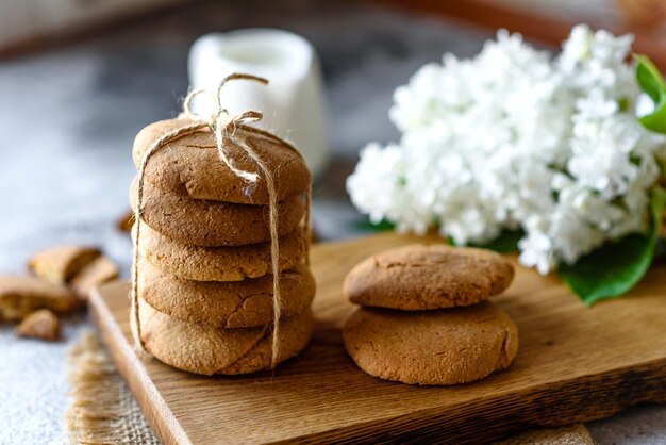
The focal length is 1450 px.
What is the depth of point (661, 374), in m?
0.543
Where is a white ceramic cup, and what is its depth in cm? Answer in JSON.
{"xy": [272, 98], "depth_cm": 68.5}
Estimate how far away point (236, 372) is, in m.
0.527
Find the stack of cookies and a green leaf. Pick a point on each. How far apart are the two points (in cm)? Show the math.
Stack of cookies: at (219, 253), depth ~ 51.5 cm
Green leaf: at (503, 242), depth ~ 62.4 cm
Offset in the image plane ~ 11.4 cm
Depth offset = 62.4 - 51.5 = 10.9 cm
Distance = sqrt(offset in the image plane**2 + depth offset**2) = sqrt(11.4**2 + 10.9**2) = 15.8 cm
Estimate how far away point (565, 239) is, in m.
0.597
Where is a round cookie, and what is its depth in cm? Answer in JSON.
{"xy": [211, 172], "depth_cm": 50.3}
